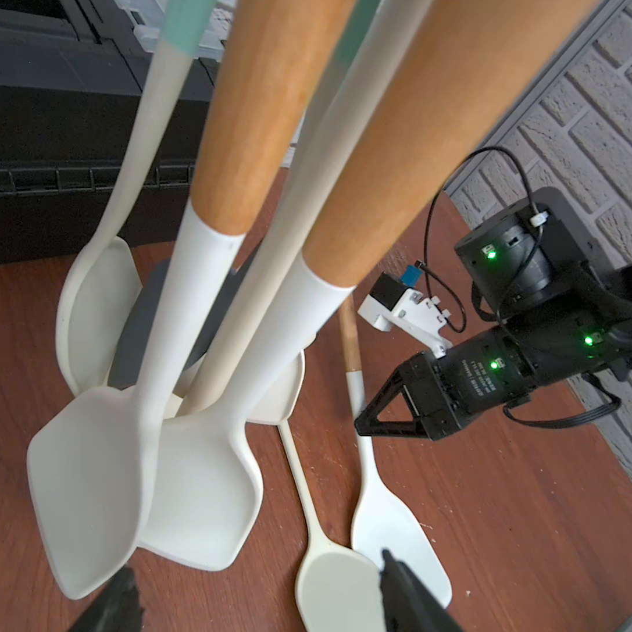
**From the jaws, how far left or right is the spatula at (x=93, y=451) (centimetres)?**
It comes to 9.2 cm to the left.

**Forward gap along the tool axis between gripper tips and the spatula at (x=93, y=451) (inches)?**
Around 4.1 in to go.

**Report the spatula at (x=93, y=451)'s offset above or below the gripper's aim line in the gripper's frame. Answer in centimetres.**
Move 5.0 cm down.

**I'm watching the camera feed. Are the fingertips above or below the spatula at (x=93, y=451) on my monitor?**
In the image, the fingertips are below the spatula at (x=93, y=451).

